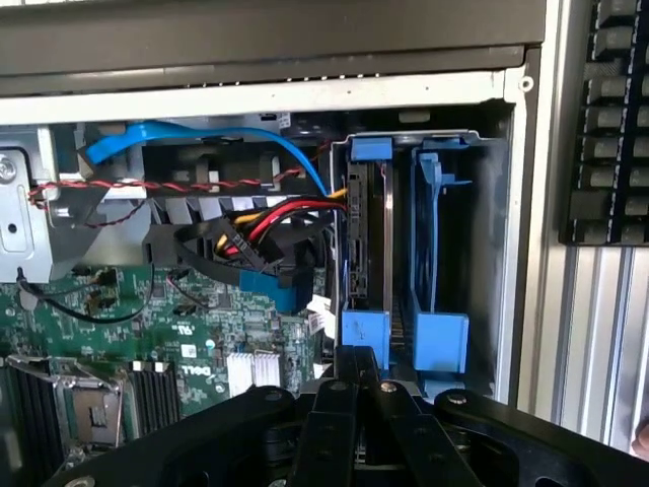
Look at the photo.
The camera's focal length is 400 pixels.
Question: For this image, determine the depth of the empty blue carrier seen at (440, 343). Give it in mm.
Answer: 173 millimetres

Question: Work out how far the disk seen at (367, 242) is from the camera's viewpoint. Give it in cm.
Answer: 17.4 centimetres

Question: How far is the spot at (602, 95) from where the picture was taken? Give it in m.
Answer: 0.256 metres

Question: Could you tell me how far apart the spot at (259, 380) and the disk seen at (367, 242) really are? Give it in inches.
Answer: 8.2 inches

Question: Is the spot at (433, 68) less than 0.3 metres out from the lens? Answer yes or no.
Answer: yes

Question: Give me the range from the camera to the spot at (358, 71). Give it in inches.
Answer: 5.7 inches

